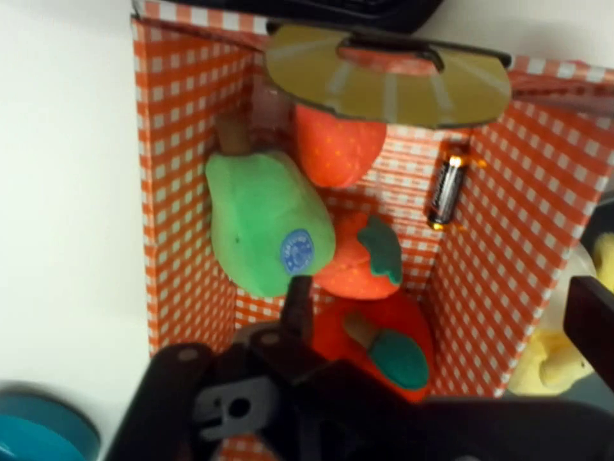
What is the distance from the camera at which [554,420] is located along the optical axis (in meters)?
0.087

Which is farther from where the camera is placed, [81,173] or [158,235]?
[81,173]

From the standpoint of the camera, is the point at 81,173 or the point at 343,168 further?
the point at 81,173

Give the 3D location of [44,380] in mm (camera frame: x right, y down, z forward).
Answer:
(-224, 129, 425)

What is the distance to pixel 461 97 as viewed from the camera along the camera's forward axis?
0.140 meters

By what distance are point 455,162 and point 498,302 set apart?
3.19 inches

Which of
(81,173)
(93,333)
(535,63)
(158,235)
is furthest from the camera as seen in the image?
(93,333)

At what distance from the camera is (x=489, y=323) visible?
23.4cm

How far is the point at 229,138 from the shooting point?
8.57 inches

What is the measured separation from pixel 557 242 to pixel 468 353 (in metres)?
0.092

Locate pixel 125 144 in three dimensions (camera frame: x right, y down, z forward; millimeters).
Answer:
(-112, -53, 301)

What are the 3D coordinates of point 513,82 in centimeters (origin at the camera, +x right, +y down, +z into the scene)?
(8.3, -6.0, 18.3)

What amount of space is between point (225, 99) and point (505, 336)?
0.590ft

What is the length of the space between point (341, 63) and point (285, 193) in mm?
83

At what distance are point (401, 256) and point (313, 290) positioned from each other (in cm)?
6.5

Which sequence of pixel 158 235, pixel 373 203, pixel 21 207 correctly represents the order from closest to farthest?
pixel 158 235
pixel 373 203
pixel 21 207

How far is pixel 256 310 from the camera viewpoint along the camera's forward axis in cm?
33.9

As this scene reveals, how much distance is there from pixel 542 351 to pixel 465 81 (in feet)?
0.538

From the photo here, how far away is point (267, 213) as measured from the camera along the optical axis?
21.8cm

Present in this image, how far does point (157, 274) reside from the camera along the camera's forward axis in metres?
0.218

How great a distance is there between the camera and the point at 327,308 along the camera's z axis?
0.296 meters

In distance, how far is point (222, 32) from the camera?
0.177 m

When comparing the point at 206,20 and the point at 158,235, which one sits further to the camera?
the point at 158,235
